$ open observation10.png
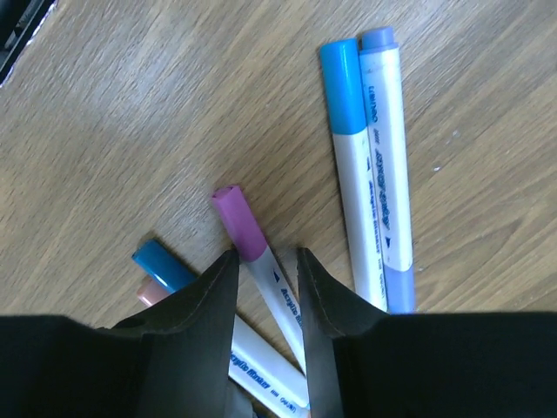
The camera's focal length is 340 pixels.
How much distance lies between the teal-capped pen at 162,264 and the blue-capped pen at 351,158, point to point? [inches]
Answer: 3.5
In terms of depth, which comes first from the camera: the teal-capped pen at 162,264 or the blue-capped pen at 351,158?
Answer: blue-capped pen
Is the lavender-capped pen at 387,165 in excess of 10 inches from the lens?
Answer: no
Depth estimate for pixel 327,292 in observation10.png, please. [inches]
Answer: 3.7
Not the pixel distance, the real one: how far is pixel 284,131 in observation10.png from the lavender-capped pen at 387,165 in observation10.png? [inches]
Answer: 1.6
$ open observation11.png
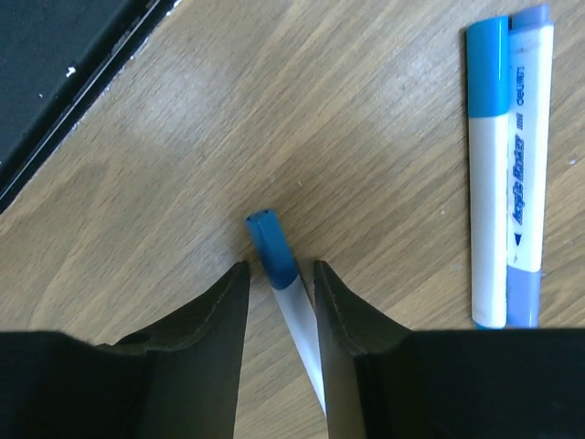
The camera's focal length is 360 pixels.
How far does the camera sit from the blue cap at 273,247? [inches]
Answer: 5.5
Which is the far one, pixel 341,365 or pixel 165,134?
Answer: pixel 165,134
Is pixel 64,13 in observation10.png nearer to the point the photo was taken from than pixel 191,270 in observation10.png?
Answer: yes
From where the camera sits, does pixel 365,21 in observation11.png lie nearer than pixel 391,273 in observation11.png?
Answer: yes
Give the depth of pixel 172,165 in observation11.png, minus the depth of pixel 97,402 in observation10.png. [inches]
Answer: 3.9
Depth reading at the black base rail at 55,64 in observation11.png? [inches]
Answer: 5.0
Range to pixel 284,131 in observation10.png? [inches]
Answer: 5.1
